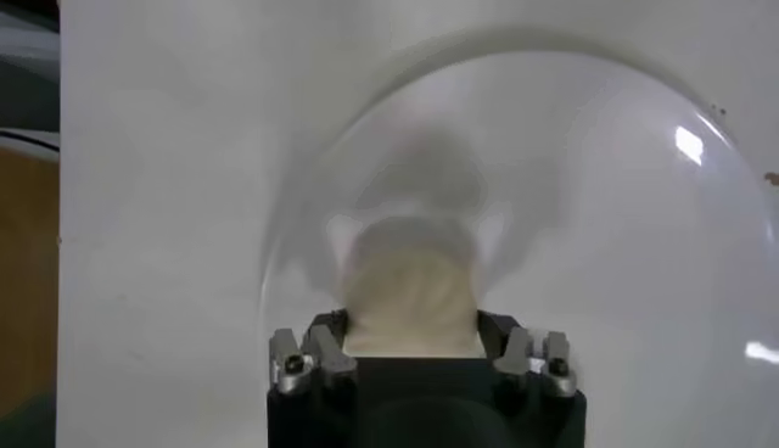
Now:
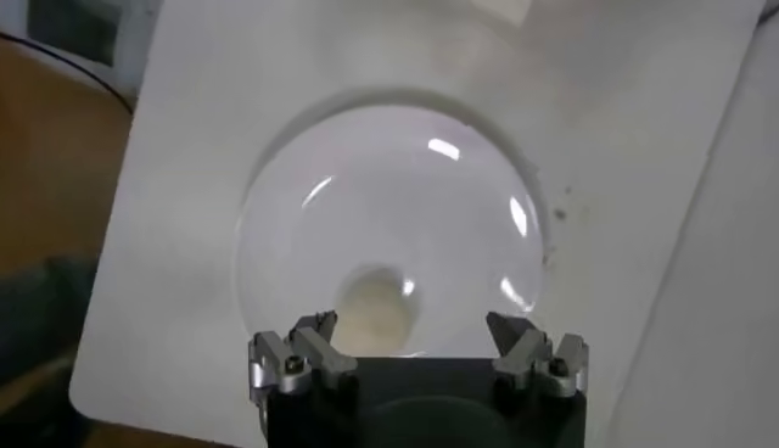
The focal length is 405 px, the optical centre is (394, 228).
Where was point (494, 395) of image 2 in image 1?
on the gripper
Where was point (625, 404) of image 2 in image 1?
out of view
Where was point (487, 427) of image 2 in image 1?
on the gripper
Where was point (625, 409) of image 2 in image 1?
out of view
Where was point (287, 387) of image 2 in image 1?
on the gripper
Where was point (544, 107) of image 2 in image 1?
out of view
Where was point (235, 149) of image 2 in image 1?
[225, 177]
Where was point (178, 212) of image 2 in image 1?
[161, 309]
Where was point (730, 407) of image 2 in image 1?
out of view
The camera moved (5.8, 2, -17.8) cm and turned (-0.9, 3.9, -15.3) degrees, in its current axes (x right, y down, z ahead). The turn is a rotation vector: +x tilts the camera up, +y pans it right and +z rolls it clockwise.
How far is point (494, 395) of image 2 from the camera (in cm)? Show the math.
In image 1: it moves with the camera, so can't triangulate
Depth ≈ 14.4 cm
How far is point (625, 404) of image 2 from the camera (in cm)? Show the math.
In image 1: out of view, so can't triangulate
Depth ≈ 48.3 cm
